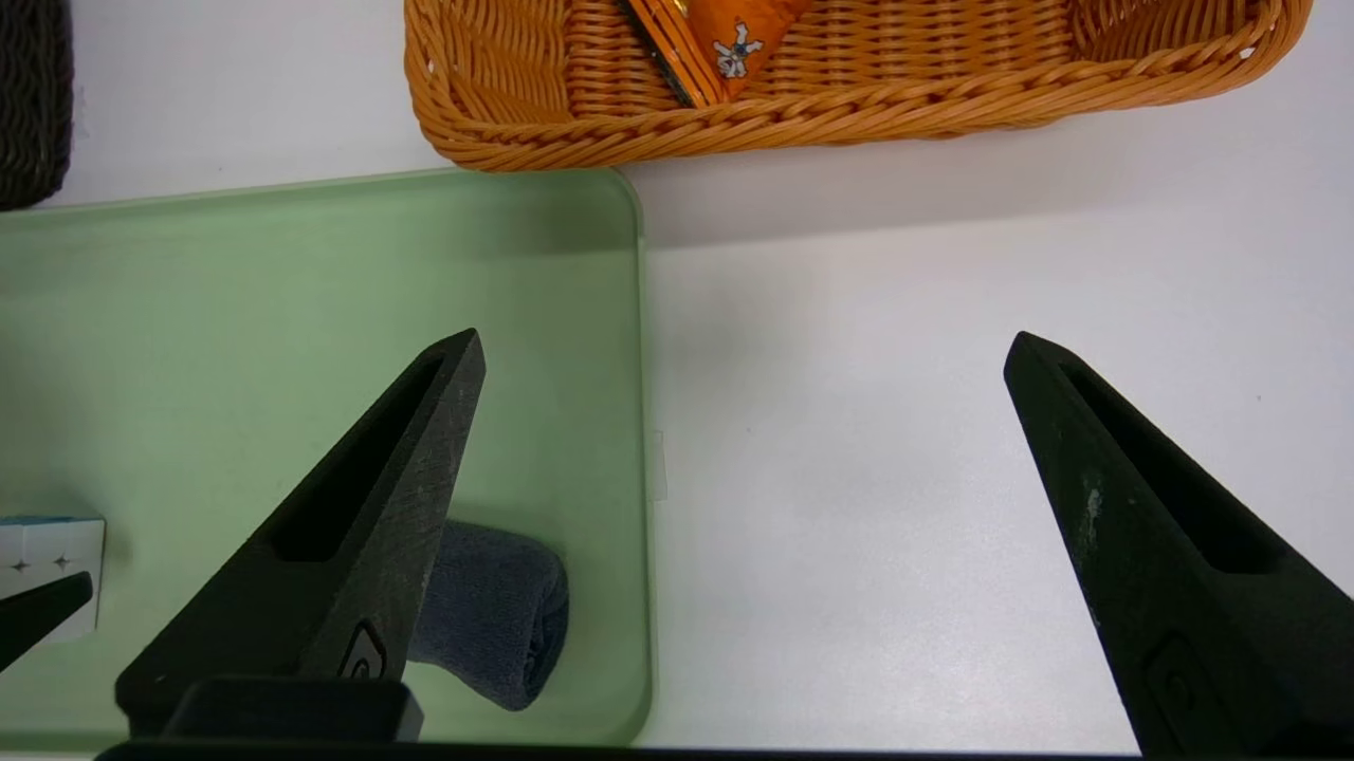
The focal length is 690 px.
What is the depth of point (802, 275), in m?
0.310
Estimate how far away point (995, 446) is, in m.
0.289
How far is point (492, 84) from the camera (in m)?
0.275
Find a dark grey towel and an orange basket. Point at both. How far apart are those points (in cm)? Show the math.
Dark grey towel: at (491, 627), depth ~ 25.9 cm
Orange basket: at (537, 88), depth ~ 30.3 cm
Difference across the image ~ 22.4 cm
Depth difference = 30.3 - 25.9 = 4.4 cm
Straight-line distance = sqrt(difference across the image**2 + depth difference**2) = sqrt(22.4**2 + 4.4**2) = 22.8 cm
